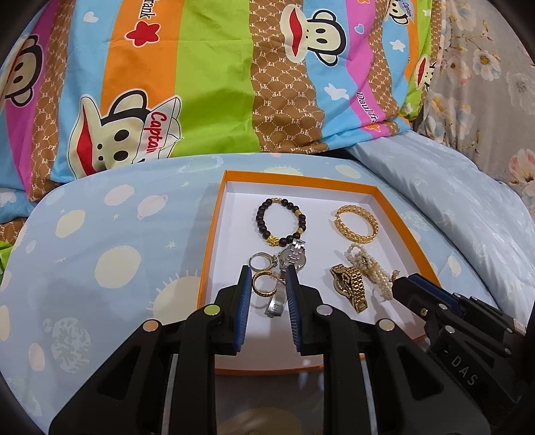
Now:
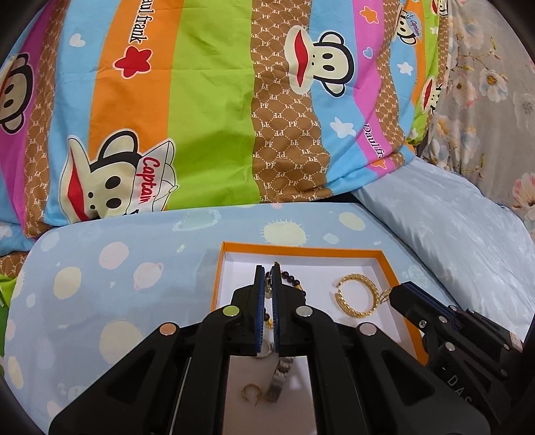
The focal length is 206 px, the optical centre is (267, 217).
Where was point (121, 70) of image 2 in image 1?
[132, 40]
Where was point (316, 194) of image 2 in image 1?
[313, 148]
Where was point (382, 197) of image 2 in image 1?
[376, 152]
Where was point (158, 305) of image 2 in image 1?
[160, 228]
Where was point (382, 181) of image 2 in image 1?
[376, 142]
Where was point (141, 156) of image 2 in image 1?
[149, 111]
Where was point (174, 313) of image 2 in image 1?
[174, 235]
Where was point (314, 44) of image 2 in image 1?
[308, 20]
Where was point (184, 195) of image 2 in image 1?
[188, 145]
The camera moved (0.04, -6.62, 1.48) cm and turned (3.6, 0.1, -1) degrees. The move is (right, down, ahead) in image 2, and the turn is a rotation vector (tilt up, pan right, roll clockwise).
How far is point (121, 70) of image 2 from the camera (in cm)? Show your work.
In image 1: (132, 40)
Lens distortion: too large to triangulate
Depth by eye ≈ 19.7 cm
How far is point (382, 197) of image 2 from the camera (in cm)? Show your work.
In image 1: (376, 152)
Lens distortion: too large to triangulate
Depth by eye ≈ 35.6 cm
